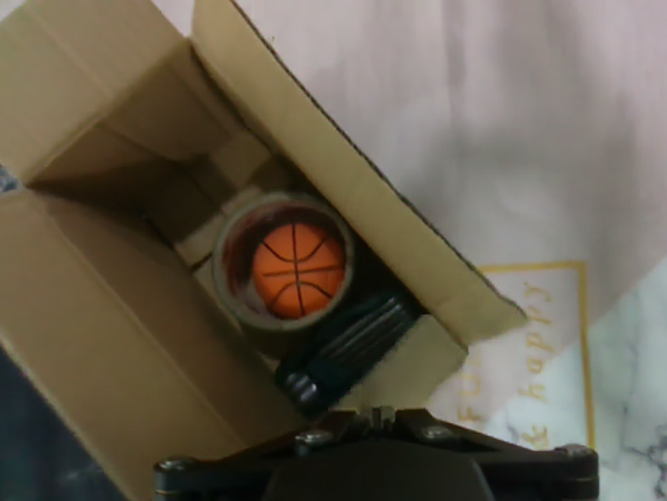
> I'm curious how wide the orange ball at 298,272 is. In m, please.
0.054 m
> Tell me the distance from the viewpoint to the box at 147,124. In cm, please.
33.7 cm
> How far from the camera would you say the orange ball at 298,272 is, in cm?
37.3 cm
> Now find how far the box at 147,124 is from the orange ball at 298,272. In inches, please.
4.5 in
